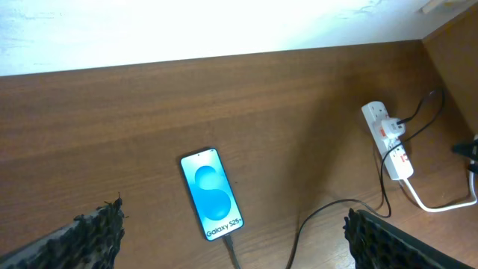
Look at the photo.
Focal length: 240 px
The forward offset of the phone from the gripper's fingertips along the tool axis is 272 millimeters.
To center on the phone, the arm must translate left.
